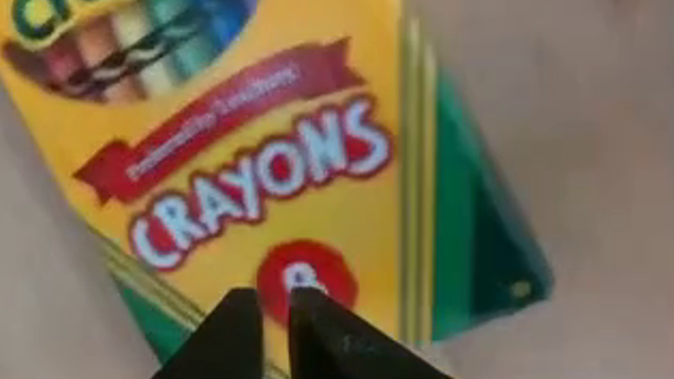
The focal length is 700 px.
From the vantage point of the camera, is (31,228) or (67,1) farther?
(31,228)

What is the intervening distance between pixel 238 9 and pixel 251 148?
0.077ft

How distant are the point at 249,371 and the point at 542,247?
0.218ft

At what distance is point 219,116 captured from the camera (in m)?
0.121

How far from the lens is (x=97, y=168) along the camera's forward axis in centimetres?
12.6

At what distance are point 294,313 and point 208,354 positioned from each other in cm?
2.4

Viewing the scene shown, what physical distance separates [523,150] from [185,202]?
0.059m

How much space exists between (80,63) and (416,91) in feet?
0.197

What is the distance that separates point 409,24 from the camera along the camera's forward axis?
0.118m

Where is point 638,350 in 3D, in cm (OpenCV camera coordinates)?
(5.0, 2.7, 12.7)

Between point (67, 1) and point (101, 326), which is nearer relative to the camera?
point (67, 1)

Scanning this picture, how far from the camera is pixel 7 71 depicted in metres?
0.126

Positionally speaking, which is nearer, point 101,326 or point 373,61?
point 373,61

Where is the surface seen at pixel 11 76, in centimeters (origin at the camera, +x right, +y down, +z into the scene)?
(-6.2, -2.2, 12.6)

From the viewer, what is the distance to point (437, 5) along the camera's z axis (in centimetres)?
12.3

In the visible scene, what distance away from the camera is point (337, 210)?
0.121 metres

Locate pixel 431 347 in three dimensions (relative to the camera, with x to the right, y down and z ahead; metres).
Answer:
(0.017, 0.029, 0.133)

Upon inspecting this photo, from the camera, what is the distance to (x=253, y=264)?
125 millimetres

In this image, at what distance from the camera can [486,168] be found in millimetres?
122

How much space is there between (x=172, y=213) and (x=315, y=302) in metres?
0.040

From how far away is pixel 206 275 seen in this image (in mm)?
127
